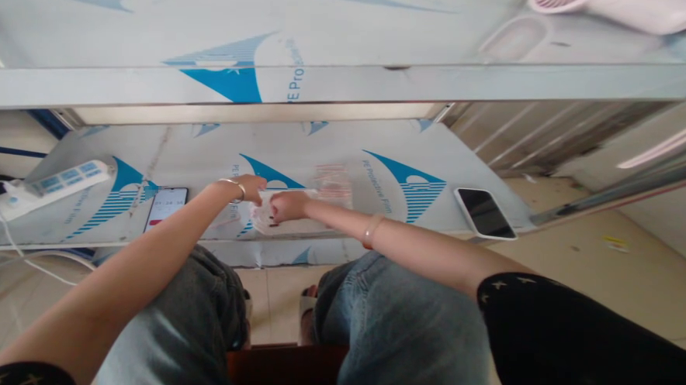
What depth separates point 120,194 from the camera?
1.532 feet

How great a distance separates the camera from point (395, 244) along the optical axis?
0.33 meters

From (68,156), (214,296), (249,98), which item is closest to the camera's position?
(249,98)

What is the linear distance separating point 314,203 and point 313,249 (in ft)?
2.04

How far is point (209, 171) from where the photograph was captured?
0.57 meters

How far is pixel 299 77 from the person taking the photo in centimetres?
14.7

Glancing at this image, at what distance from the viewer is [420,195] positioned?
2.231 feet

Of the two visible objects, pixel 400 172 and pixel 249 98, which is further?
pixel 400 172

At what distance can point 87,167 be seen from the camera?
0.45 m

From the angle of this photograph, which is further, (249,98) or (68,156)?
(68,156)

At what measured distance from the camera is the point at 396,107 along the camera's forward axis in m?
0.86

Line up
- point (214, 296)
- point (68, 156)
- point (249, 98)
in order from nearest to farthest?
point (249, 98) < point (214, 296) < point (68, 156)

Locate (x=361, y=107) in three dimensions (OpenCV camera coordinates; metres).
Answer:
(0.059, -0.362, 0.807)

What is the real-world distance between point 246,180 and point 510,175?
1582 mm

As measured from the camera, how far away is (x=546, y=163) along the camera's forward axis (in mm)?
1630

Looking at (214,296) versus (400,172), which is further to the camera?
(400,172)

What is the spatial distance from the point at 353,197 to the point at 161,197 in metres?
0.45

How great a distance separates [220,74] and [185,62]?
2.4 centimetres

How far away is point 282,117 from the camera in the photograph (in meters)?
0.72

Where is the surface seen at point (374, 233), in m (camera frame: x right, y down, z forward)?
(0.033, 0.065, 0.348)

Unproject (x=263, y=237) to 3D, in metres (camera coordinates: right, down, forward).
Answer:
(-0.166, 0.128, 0.518)

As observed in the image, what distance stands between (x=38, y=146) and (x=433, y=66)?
1.30 meters

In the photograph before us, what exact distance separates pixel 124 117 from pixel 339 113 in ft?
2.23
